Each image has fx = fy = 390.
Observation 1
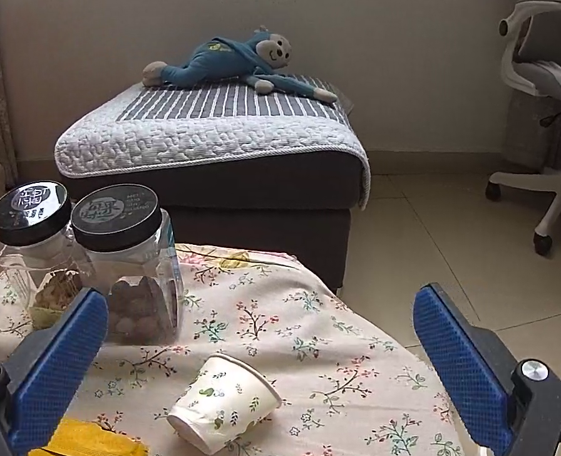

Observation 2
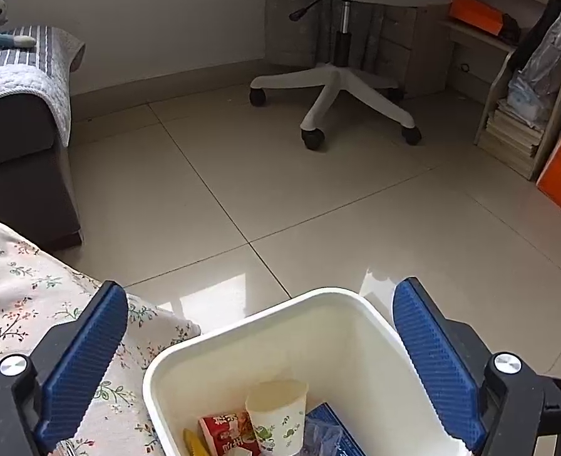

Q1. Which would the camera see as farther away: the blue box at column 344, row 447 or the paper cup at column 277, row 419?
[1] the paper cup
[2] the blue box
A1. 2

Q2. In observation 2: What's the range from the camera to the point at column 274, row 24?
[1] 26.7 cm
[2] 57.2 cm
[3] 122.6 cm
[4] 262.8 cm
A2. 3

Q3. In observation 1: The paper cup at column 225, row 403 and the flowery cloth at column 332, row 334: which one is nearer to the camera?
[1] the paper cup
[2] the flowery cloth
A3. 1

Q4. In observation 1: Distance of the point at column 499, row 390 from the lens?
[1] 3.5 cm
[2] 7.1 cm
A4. 2

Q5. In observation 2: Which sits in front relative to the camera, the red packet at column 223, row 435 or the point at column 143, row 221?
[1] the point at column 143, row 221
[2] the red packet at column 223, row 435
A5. 2

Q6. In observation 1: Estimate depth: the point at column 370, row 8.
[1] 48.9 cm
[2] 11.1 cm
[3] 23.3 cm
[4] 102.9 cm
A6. 4

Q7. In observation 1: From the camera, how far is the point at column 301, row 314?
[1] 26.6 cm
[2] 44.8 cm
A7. 2

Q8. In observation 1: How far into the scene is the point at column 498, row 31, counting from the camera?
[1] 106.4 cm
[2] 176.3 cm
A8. 1

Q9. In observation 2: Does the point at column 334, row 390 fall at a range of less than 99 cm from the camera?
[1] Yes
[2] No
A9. 1

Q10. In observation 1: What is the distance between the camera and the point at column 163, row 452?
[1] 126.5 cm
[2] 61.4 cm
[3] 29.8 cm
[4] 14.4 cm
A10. 3

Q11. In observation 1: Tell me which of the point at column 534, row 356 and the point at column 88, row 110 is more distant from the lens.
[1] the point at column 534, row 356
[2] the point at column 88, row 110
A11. 2

